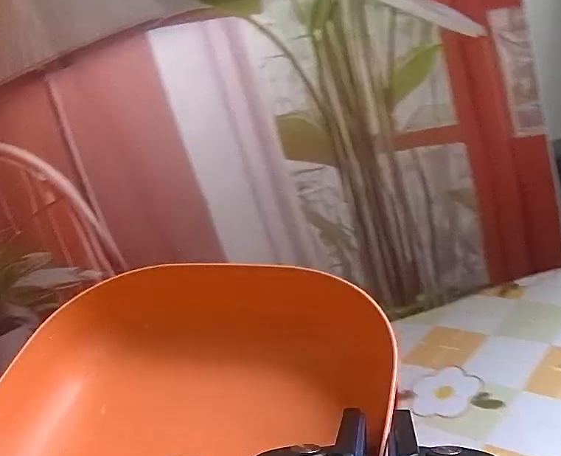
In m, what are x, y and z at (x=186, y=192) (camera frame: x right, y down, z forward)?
(-0.102, -0.039, 0.586)

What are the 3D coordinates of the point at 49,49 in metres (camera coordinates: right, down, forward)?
(-0.235, -0.180, 0.499)

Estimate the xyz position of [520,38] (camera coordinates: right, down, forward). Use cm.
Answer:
(26.0, -22.1, 55.4)

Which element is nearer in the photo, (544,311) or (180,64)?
(544,311)

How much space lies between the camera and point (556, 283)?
1.554 feet

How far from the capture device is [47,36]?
49.3 centimetres

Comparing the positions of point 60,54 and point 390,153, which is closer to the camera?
point 60,54

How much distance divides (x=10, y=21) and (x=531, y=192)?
60.4 centimetres

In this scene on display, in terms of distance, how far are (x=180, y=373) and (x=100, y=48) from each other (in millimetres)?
420

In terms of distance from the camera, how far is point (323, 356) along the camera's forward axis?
6.87 inches

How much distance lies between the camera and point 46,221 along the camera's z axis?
0.569 m

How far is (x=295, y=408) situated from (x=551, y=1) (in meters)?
0.965

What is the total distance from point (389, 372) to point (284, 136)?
1.498 ft

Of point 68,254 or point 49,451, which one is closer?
point 49,451

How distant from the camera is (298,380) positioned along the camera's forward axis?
0.574 feet

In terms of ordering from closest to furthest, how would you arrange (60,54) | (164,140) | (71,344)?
1. (71,344)
2. (60,54)
3. (164,140)

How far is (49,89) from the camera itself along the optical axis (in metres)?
0.514

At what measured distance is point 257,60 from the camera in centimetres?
54.6

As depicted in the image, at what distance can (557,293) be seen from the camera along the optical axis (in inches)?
17.98

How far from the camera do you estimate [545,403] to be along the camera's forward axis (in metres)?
0.345

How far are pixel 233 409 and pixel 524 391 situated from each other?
10.89 inches

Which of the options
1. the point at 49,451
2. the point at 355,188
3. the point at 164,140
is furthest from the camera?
the point at 355,188

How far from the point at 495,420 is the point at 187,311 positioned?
0.258m
